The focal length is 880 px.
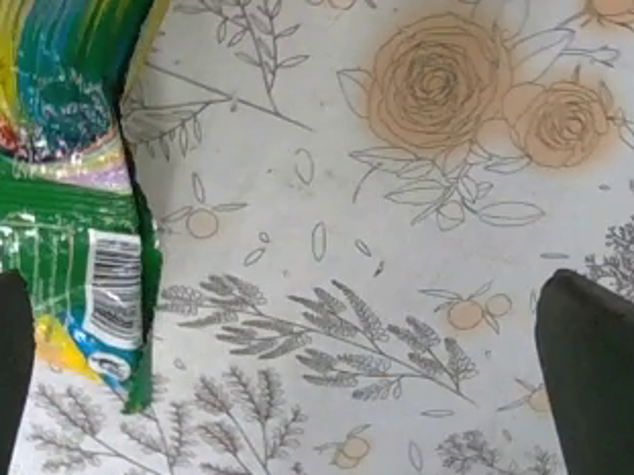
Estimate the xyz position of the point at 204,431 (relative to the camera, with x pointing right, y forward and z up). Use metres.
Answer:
(-0.036, 0.288, -0.062)

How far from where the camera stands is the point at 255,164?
0.247m

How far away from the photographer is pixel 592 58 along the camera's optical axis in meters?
0.248

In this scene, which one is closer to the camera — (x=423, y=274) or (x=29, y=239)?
(x=29, y=239)

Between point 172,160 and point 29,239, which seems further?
point 172,160

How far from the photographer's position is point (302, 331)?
276 mm

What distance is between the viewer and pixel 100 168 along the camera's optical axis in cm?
19.8

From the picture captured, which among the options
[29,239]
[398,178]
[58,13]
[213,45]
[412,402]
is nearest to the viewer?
[58,13]

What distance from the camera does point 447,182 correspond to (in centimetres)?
26.0

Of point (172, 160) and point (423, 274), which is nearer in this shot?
point (172, 160)

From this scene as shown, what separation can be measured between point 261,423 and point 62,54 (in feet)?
0.491

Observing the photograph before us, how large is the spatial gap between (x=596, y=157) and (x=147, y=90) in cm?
13.3

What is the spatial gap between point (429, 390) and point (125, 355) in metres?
0.108

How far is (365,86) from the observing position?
24.1 centimetres

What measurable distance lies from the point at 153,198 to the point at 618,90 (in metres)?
0.137

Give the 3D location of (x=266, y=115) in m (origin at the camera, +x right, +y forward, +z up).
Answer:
(-0.014, 0.241, 0.034)

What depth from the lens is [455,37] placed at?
9.42 inches

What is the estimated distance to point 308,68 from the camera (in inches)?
9.32

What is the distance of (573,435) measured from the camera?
0.435 feet

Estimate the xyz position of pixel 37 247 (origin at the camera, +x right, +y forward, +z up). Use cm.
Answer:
(-6.7, 20.9, -0.2)

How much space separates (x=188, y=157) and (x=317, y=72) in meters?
0.043

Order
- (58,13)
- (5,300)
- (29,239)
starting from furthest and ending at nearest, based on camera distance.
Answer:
(29,239), (58,13), (5,300)

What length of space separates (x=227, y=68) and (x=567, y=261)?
124 mm
